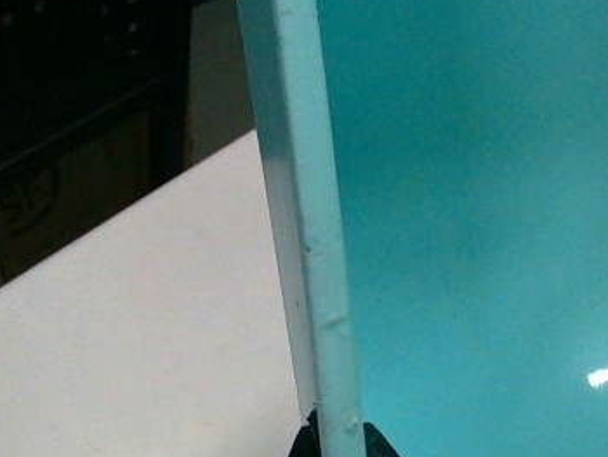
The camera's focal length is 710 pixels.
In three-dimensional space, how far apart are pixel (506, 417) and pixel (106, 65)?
It's about 69.1 cm.

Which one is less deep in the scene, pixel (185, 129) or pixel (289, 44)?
It's pixel (289, 44).

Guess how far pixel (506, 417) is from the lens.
I'd estimate 17.1 cm.

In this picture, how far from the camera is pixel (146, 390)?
Roughly 37.4 cm.

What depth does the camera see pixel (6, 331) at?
Pixel (6, 331) sits about 39.0 cm away.

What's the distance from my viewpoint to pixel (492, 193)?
The camera is 17.6 cm from pixel (492, 193).

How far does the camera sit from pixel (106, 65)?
Approximately 77.1 cm.

